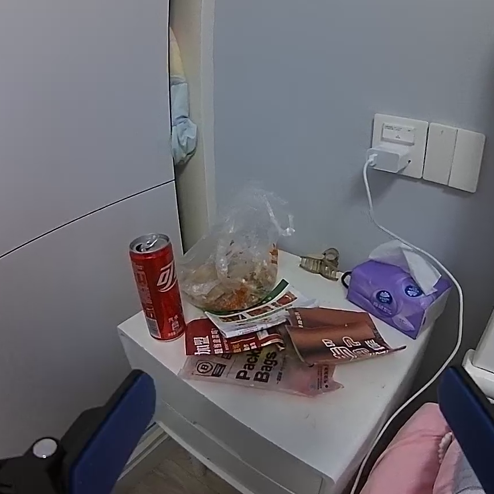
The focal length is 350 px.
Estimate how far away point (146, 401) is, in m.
0.10
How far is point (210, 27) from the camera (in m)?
0.54
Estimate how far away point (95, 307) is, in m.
0.60
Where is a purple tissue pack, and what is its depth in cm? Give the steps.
Position in the image: (385, 289)
Edge pixels: (390, 324), (403, 268)
Size in the image = √((403 − 390)² + (324 − 268)²) = 57 px
True size ≈ 8.6 cm
Depth = focal length × true size / size in the image = 350 × 8.6 / 57 = 52.8 cm
